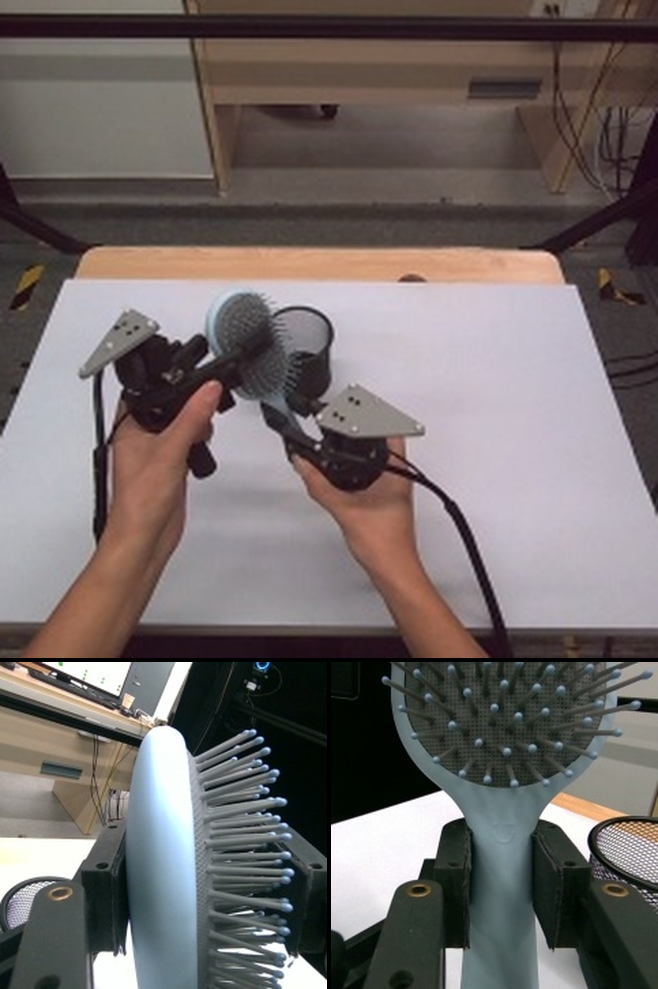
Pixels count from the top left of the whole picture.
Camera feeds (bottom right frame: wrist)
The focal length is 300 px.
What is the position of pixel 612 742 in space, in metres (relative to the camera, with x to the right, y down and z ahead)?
(0.546, -0.385, 1.418)

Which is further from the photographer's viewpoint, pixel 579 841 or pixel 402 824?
pixel 402 824

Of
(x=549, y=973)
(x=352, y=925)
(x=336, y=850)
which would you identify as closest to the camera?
(x=549, y=973)

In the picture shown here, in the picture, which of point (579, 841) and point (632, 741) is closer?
point (579, 841)

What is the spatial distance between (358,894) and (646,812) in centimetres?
141.0

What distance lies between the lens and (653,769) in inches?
52.45

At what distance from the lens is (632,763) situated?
4.543 feet

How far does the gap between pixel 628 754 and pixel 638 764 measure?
0.065m

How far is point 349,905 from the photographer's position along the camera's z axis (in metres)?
0.277

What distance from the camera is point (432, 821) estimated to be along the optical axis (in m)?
0.430

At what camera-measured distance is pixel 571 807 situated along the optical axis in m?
0.528

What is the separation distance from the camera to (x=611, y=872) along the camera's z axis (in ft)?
0.595

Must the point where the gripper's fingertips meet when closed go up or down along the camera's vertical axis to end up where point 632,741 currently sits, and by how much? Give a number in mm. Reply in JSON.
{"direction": "up", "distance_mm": 378}

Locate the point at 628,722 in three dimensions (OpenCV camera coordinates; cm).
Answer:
(58.5, -45.1, 133.6)

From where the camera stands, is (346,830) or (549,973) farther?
(346,830)

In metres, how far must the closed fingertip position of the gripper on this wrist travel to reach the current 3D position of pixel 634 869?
0.163

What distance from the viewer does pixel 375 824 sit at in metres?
0.421

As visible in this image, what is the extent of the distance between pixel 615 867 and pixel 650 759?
1.332 meters

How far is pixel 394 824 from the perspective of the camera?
42.2cm

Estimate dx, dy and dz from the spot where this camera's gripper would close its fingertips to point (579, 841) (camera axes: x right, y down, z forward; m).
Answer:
(0.109, 0.014, 0.279)

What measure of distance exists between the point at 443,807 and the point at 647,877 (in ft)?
1.065

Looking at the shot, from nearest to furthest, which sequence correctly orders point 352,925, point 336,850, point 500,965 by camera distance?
point 500,965 → point 352,925 → point 336,850

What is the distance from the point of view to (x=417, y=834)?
0.400m

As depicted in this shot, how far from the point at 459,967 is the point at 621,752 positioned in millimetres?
1400

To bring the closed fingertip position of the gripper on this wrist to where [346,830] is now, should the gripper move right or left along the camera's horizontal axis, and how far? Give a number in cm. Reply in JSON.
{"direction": "left", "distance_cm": 21.1}

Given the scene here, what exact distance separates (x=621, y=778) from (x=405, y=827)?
4.201 ft

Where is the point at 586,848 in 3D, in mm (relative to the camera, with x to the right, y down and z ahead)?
(113, 28, 377)
